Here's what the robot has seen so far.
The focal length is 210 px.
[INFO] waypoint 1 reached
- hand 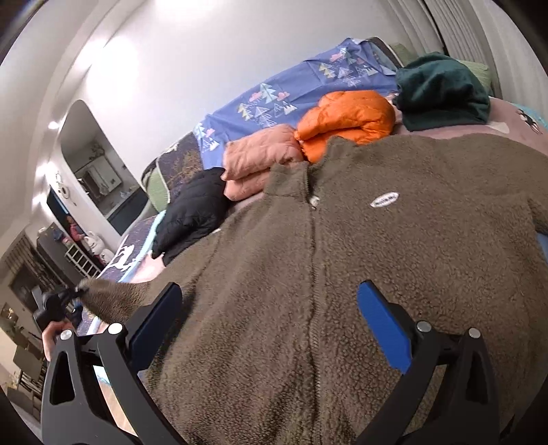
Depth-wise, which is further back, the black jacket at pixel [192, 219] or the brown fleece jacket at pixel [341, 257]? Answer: The black jacket.
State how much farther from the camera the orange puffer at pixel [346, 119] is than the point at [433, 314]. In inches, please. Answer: 11.4 inches.
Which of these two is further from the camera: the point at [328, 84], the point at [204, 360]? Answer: The point at [328, 84].
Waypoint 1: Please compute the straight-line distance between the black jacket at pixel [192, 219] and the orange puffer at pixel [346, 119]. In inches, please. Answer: 17.4 inches.
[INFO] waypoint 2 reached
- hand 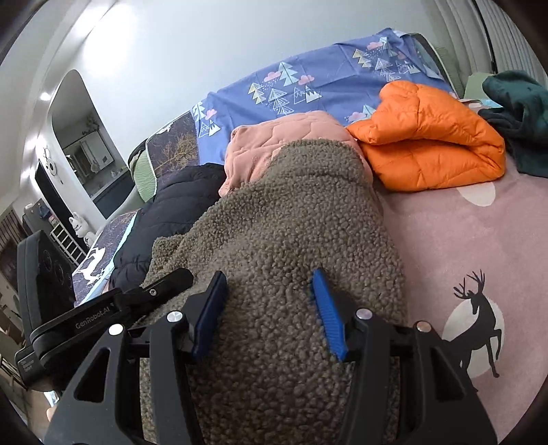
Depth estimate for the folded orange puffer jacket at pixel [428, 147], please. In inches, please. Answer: 8.6 inches.
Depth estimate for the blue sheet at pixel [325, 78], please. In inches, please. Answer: 34.7 inches.
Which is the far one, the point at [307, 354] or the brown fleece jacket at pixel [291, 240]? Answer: The brown fleece jacket at pixel [291, 240].
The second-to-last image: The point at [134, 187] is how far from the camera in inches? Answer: 131.5 inches.
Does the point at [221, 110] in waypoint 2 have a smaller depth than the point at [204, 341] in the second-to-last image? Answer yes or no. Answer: No.
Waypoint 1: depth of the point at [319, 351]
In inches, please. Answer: 6.4 inches.
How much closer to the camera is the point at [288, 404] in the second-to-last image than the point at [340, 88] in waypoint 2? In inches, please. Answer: 29.0 inches.
